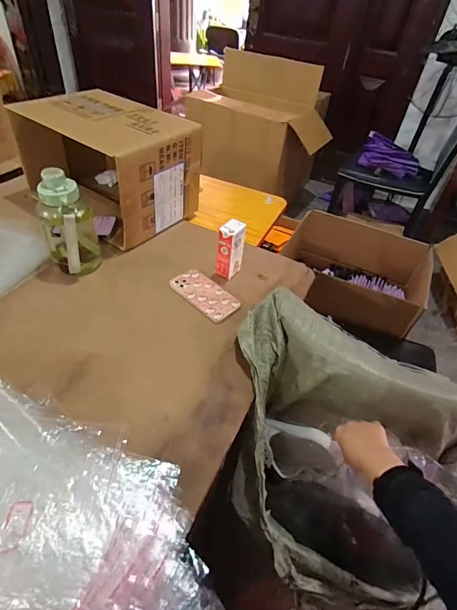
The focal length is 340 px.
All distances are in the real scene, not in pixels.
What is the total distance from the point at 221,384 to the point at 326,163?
2214mm

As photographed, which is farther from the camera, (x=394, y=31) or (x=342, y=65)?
(x=342, y=65)

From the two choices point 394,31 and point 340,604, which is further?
point 394,31

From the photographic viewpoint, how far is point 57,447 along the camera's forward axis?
46.0 centimetres

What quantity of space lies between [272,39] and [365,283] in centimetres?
172.8

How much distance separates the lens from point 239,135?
1.74m

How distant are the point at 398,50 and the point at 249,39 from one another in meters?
0.87

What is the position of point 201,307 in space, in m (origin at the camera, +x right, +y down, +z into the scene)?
(-0.056, 0.004, 0.727)

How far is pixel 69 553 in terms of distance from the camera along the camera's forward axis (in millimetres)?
377

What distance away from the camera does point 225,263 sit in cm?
77.2

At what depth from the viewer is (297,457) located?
692 millimetres

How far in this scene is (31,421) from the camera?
0.48m

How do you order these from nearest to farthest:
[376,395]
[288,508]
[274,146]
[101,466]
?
[101,466] → [376,395] → [288,508] → [274,146]

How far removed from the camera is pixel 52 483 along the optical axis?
1.381 ft

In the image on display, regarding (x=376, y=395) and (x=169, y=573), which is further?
(x=376, y=395)

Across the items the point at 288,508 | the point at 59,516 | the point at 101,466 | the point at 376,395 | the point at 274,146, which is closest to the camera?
the point at 59,516

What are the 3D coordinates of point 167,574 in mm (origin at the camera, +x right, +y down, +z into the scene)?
(-74, 326, 414)

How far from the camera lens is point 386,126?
6.757 feet

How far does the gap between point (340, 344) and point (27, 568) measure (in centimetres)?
51.7

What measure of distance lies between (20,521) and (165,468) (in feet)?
0.60

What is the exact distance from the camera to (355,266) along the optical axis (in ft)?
4.33

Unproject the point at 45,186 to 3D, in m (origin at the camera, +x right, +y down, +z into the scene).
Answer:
(-0.355, -0.229, 0.663)

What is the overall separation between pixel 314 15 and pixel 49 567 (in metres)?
2.57
